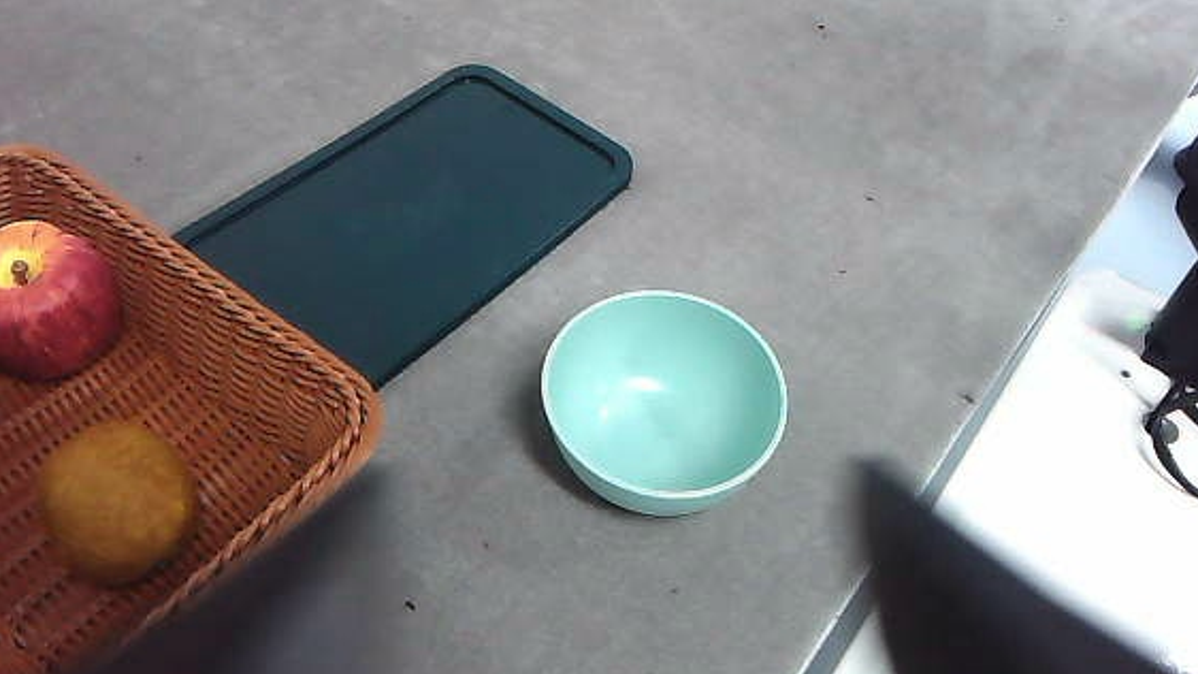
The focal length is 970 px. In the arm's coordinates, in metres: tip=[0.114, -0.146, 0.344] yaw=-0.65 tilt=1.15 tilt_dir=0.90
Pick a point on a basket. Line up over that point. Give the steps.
Basket: at (227, 384)
Spot straight below the gripper: below the picture
Error right in the picture ≈ -0.187 m
Error up in the picture ≈ 0.234 m
Picture right, in the arm's axes = (cos(yaw), sin(yaw)) = (cos(-0.65), sin(-0.65)) = (0.796, -0.605)
Picture up, in the arm's axes = (-sin(yaw), cos(yaw)) = (0.605, 0.796)
Move = error right × picture right + error up × picture up = -0.187 × (0.796, -0.605) + 0.234 × (0.605, 0.796) = (-0.007, 0.299) m
New position = tip + move = (0.114, -0.146) + (-0.007, 0.299) = (0.107, 0.153) m
Length of the move = √((-0.007)² + 0.299²) = 0.299 m
Lined up before the move (within 0.02 m)? 0.299 ≥ 0.02, so no
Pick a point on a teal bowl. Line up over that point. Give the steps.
Teal bowl: at (666, 402)
Spot straight below the gripper: below the picture
Error right in the picture ≈ 0.037 m
Error up in the picture ≈ 0.248 m
Picture right, in the arm's axes = (cos(yaw), sin(yaw)) = (cos(-0.65), sin(-0.65)) = (0.796, -0.605)
Picture up, in the arm's axes = (-sin(yaw), cos(yaw)) = (0.605, 0.796)
Move = error right × picture right + error up × picture up = 0.037 × (0.796, -0.605) + 0.248 × (0.605, 0.796) = (0.179, 0.175) m
New position = tip + move = (0.114, -0.146) + (0.179, 0.175) = (0.293, 0.029) m
Length of the move = √(0.179² + 0.175²) = 0.250 m
Lined up before the move (within 0.02 m)? 0.250 ≥ 0.02, so no
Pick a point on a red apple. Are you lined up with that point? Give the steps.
Red apple: at (33, 297)
Spot straight below the gripper: below the picture
Error right in the picture ≈ -0.263 m
Error up in the picture ≈ 0.241 m
Picture right, in the arm's axes = (cos(yaw), sin(yaw)) = (cos(-0.65), sin(-0.65)) = (0.796, -0.605)
Picture up, in the arm's axes = (-sin(yaw), cos(yaw)) = (0.605, 0.796)
Move = error right × picture right + error up × picture up = -0.263 × (0.796, -0.605) + 0.241 × (0.605, 0.796) = (-0.064, 0.351) m
New position = tip + move = (0.114, -0.146) + (-0.064, 0.351) = (0.050, 0.205) m
Length of the move = √((-0.064)² + 0.351²) = 0.357 m
Lined up (within 0.02 m)? 0.357 ≥ 0.02, so no
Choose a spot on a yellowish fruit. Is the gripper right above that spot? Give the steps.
Yellowish fruit: at (120, 493)
Spot straight below the gripper: below the picture
Error right in the picture ≈ -0.201 m
Error up in the picture ≈ 0.154 m
Picture right, in the arm's axes = (cos(yaw), sin(yaw)) = (cos(-0.65), sin(-0.65)) = (0.796, -0.605)
Picture up, in the arm's axes = (-sin(yaw), cos(yaw)) = (0.605, 0.796)
Move = error right × picture right + error up × picture up = -0.201 × (0.796, -0.605) + 0.154 × (0.605, 0.796) = (-0.067, 0.244) m
New position = tip + move = (0.114, -0.146) + (-0.067, 0.244) = (0.047, 0.098) m
Length of the move = √((-0.067)² + 0.244²) = 0.253 m
Lined up (within 0.02 m)? 0.253 ≥ 0.02, so no
